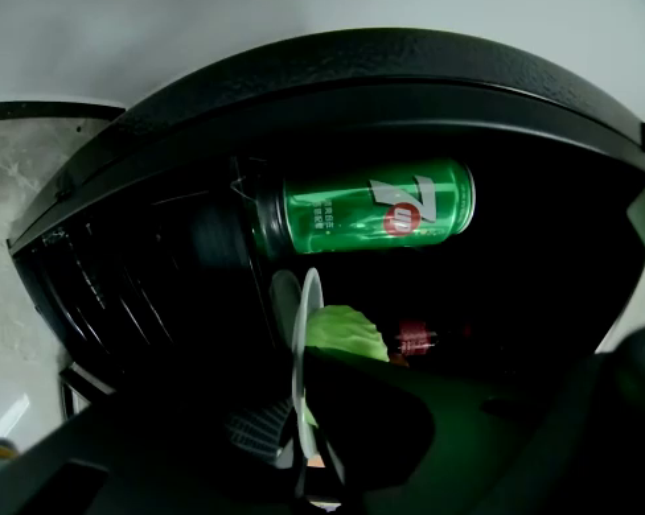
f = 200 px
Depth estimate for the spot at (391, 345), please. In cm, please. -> It's 27.4 cm away.
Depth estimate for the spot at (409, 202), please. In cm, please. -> It's 9.9 cm away.
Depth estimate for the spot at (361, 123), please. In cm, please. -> It's 5.2 cm away.
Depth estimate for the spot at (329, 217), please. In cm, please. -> It's 10.5 cm away.
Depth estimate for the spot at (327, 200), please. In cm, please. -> It's 10.2 cm away.
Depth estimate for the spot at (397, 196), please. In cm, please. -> It's 9.8 cm away.
